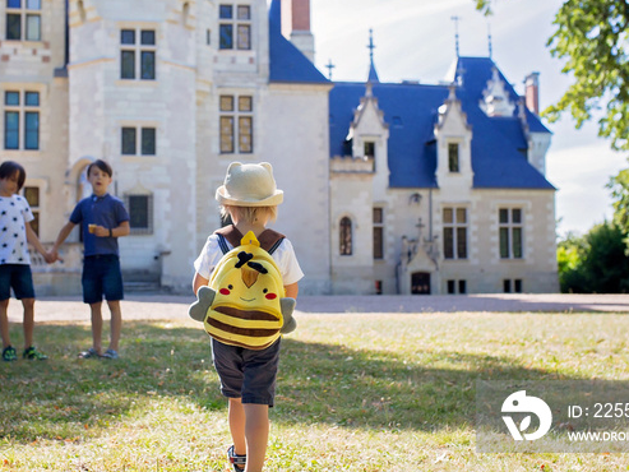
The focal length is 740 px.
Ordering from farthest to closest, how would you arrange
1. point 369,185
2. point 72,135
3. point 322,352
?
point 369,185 > point 72,135 > point 322,352

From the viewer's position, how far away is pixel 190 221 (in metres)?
22.6

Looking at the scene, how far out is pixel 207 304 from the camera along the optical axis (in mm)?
3170

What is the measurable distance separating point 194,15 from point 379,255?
1206cm

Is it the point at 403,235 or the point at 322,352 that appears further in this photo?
the point at 403,235

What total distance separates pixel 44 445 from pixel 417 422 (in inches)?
84.6

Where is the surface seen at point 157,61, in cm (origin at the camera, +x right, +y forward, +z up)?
(-479, 2238, 531)

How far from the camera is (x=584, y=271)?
104 ft

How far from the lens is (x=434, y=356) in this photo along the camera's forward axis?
7.45 metres

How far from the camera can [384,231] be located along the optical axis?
2995cm

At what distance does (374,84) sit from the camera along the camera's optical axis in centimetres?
3411

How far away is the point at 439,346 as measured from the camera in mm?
8404

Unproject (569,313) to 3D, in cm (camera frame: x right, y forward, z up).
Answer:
(462, 1377, -140)

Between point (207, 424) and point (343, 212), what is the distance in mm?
22930

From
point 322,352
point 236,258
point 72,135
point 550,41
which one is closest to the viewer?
point 236,258

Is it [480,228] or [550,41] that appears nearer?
[550,41]

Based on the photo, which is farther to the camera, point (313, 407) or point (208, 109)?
point (208, 109)

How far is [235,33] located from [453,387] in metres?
21.7

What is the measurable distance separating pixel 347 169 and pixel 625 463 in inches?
943

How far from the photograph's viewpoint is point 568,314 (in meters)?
13.4

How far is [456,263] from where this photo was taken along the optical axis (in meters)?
30.3

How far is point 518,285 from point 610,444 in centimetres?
2785

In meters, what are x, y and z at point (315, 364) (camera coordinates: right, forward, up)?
(0.01, 6.83, -1.18)
